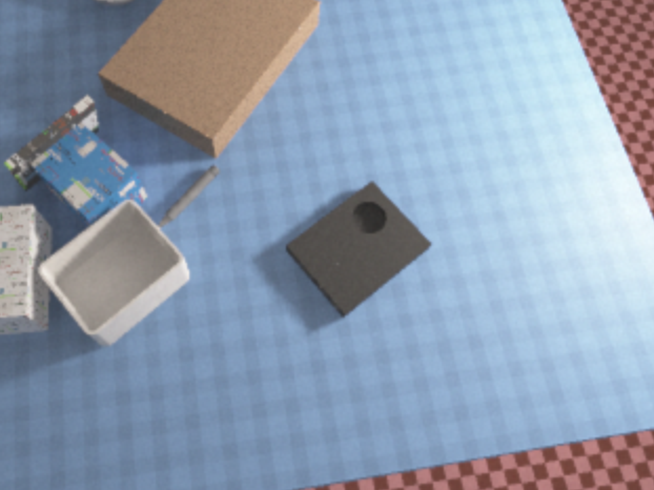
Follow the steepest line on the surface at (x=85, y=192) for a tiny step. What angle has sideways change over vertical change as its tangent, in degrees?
89
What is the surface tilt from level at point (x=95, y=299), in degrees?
0
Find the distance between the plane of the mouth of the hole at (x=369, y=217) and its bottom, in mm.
14
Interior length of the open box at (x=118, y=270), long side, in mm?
120
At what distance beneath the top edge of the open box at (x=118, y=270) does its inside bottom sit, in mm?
59
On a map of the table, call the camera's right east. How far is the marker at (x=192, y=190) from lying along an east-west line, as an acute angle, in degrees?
52
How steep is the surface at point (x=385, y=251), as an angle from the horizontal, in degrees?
0
